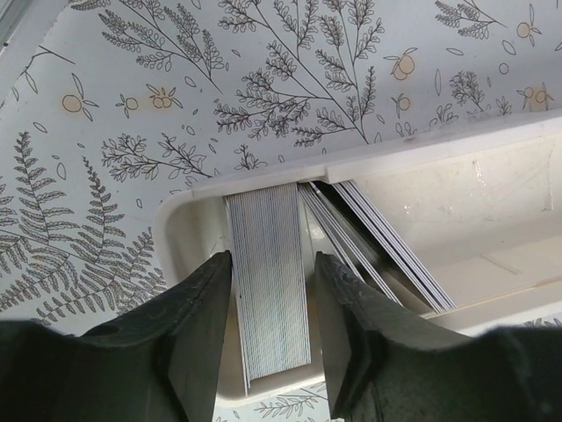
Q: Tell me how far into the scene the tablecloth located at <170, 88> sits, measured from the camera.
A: The tablecloth located at <170, 88> sits about 18.7 centimetres away.
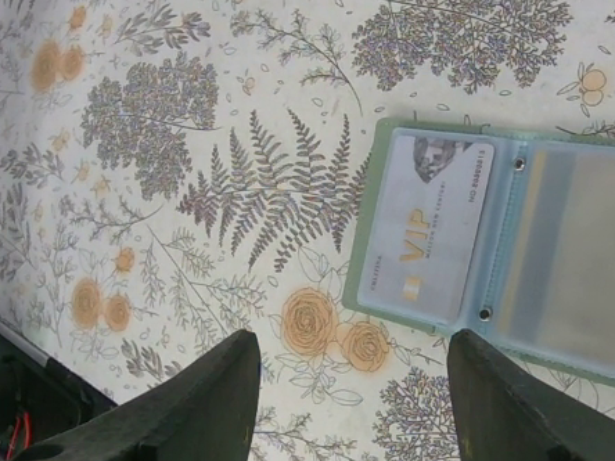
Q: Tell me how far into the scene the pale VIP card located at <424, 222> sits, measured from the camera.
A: The pale VIP card located at <424, 222> sits about 29.4 centimetres away.
